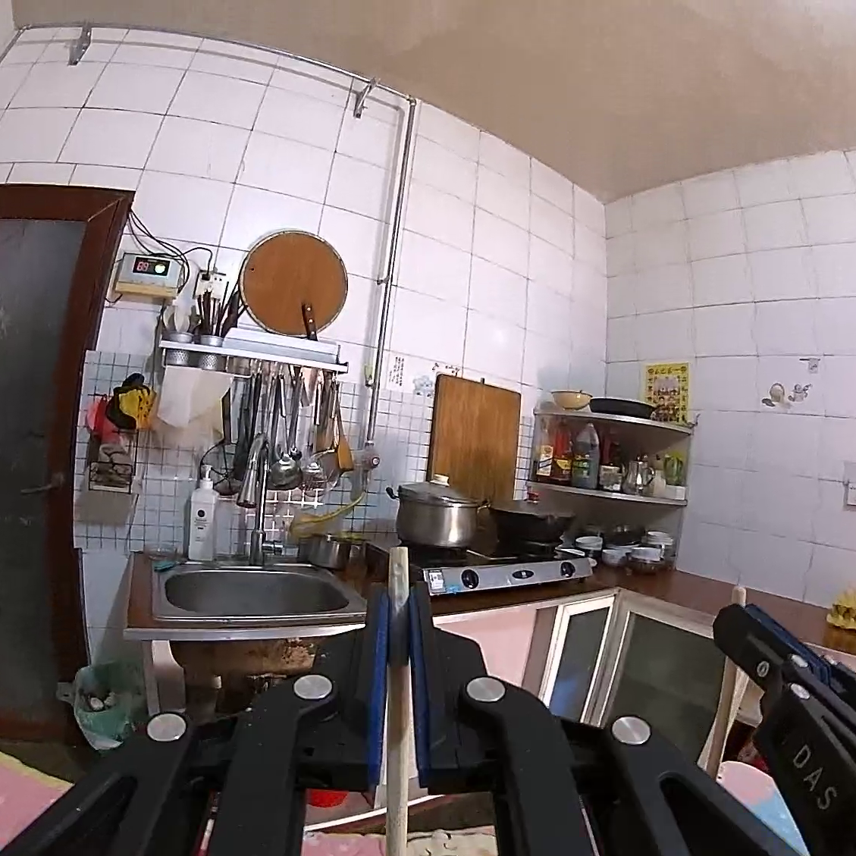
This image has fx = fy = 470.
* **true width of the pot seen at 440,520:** 25 centimetres.
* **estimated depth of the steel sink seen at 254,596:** 110 centimetres.
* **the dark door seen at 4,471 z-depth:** 104 centimetres.
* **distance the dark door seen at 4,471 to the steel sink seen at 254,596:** 89 centimetres.
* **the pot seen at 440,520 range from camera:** 131 centimetres.
